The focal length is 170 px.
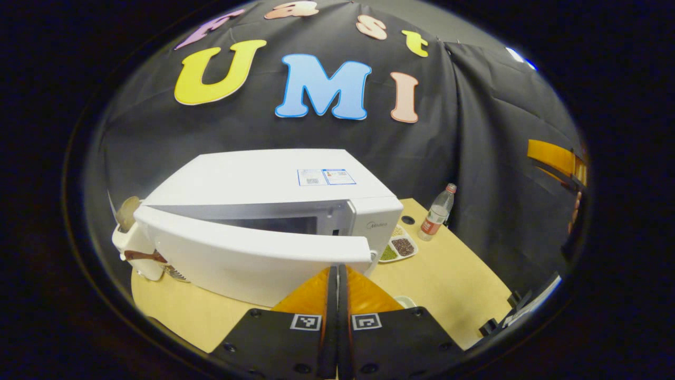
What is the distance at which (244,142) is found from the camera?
0.494m

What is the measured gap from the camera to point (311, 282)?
4.25 inches

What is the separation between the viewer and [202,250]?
123mm

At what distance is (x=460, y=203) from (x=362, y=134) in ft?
2.167

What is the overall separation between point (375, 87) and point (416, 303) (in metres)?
0.857

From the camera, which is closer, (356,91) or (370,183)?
(370,183)

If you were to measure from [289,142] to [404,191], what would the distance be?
620 millimetres

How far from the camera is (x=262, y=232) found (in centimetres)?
14.5

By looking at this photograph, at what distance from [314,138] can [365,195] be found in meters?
0.444

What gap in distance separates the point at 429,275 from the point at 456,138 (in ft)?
2.728

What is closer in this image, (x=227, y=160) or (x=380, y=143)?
(x=227, y=160)

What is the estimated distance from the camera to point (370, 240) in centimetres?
25.3

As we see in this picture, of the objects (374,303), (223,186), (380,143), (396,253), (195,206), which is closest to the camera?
(374,303)

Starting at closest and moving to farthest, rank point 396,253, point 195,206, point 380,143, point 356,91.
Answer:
point 195,206 → point 396,253 → point 356,91 → point 380,143

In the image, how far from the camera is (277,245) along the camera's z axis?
0.444ft

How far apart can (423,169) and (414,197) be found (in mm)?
184

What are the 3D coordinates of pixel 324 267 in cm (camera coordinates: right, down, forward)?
(-1.2, 7.7, 13.9)

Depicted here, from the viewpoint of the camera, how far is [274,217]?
0.679 feet

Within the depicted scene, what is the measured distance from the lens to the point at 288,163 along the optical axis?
1.055 ft

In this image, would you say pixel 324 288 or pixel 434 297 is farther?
pixel 434 297

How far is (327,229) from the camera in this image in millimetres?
255

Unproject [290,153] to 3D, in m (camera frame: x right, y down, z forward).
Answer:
(-0.115, -0.110, 0.390)

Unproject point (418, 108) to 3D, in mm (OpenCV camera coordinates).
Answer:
(401, -480, 669)
